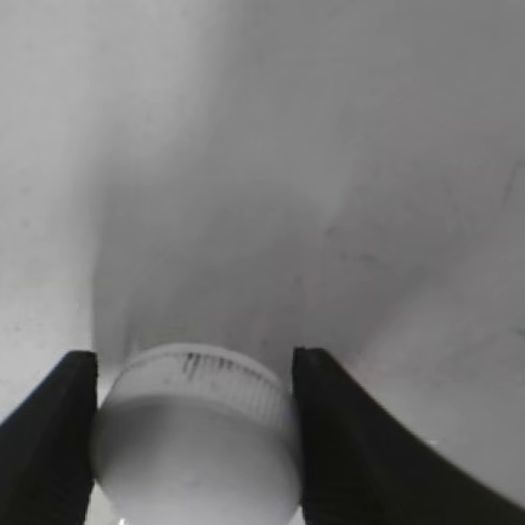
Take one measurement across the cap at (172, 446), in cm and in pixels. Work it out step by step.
True size ~ 3.6 cm
Opposite edges: (92, 446), (299, 446)
Size in the image = 299 - 92 = 207 px
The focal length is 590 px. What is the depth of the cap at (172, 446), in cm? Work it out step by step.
Depth = focal length * true size / size in the image = 590 * 3.6 / 207 = 10.3 cm
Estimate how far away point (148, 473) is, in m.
0.105
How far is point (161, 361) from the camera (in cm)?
10.6
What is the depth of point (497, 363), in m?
0.120
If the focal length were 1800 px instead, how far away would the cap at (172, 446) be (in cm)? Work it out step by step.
Depth = focal length * true size / size in the image = 1800 * 3.6 / 207 = 31.3 cm
